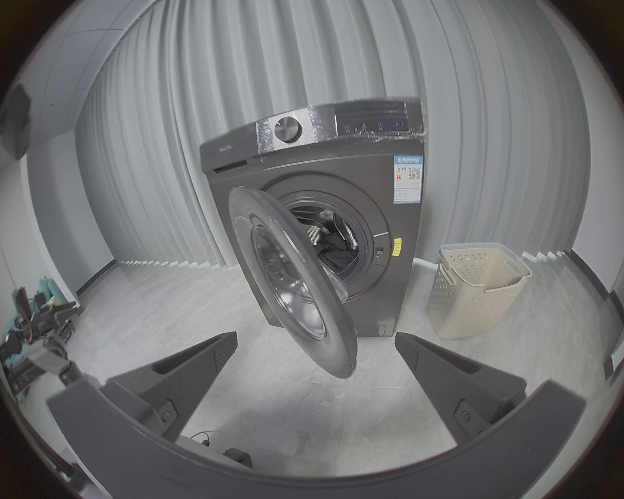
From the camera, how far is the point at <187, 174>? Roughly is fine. Approximately 96cm.
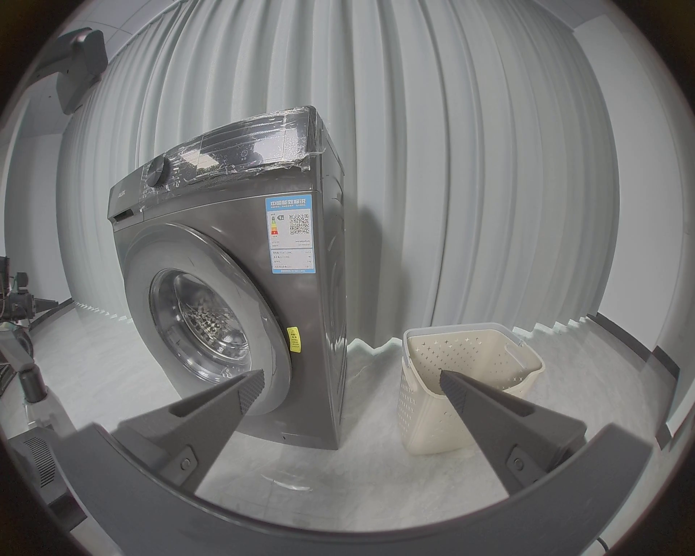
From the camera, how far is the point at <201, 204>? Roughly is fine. Approximately 24cm.
